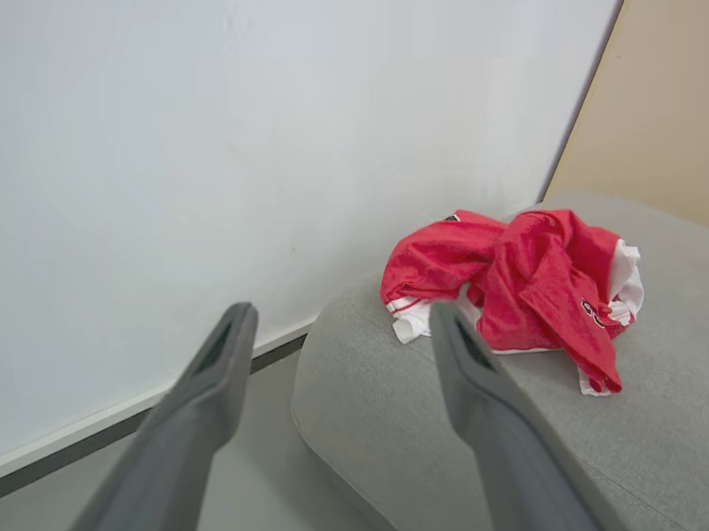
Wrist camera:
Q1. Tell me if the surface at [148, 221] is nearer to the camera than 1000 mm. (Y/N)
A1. Y

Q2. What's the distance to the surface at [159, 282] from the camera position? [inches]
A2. 23 in

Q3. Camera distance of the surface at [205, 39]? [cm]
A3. 49 cm

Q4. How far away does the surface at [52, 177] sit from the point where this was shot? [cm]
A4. 43 cm

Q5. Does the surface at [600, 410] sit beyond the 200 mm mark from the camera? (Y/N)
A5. Y

